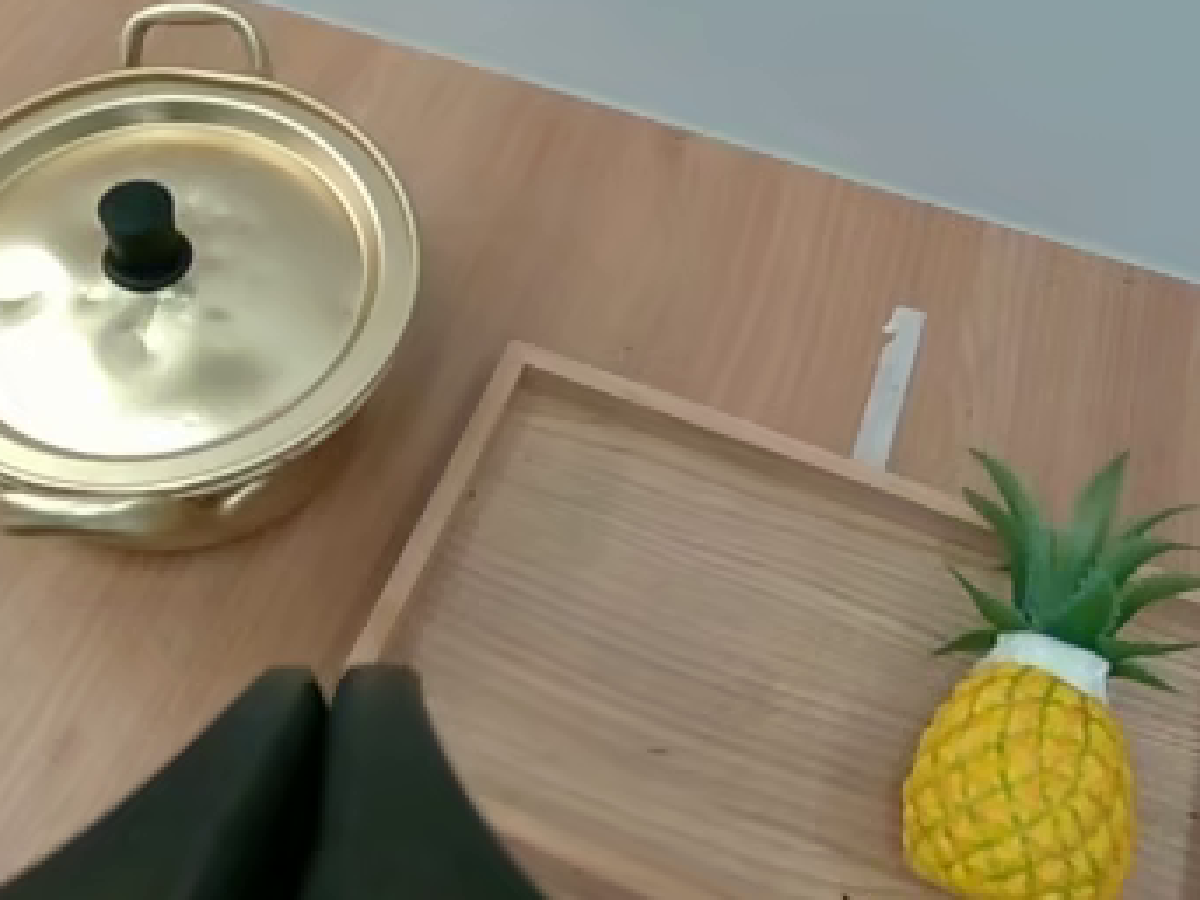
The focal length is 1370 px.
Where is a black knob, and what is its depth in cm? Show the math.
Pixel: (148, 250)
Endpoints: (145, 183), (145, 288)
Size in the image = 288 - 183 = 105 px
Actual size ≈ 3.2 cm
Depth = focal length · actual size / size in the image = 1370 · 3.2 / 105 = 41.8 cm
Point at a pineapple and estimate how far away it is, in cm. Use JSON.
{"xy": [1019, 786], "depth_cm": 34.8}
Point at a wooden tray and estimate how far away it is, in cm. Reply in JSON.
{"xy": [669, 618], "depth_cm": 43.4}
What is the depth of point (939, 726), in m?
0.370
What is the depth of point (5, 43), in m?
0.592
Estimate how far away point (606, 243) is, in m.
0.535
